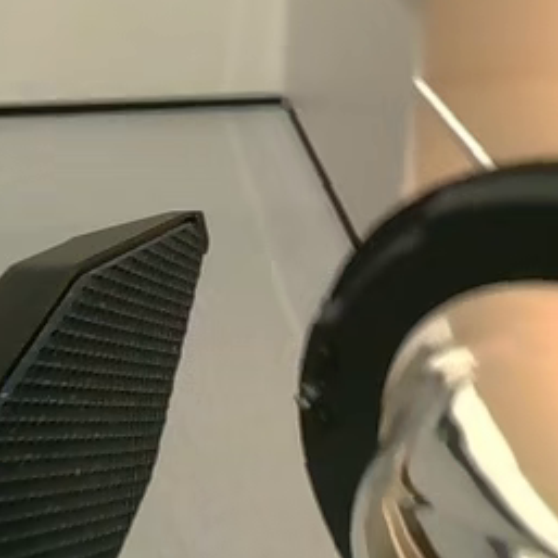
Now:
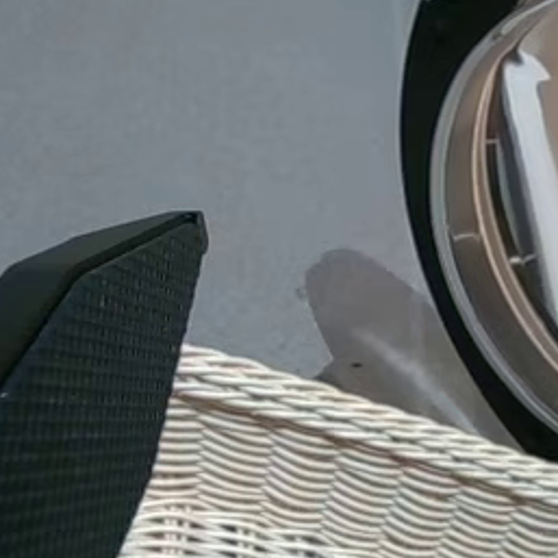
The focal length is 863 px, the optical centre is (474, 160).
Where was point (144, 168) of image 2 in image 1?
out of view
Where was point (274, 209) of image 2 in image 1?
[220, 556]
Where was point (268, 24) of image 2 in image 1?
hidden
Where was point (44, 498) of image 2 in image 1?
on the gripper
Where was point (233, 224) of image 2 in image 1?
out of view
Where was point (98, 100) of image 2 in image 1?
hidden
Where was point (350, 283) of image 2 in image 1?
out of view
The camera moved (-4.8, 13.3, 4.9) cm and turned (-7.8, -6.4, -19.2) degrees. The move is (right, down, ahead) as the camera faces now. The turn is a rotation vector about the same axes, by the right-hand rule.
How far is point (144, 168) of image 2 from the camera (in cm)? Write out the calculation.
Same point in image 1: out of view, so can't triangulate
Depth by eye ~ 81.3 cm
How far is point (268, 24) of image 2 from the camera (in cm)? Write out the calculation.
Same point in image 1: hidden, so can't triangulate
Depth by eye ~ 106.4 cm
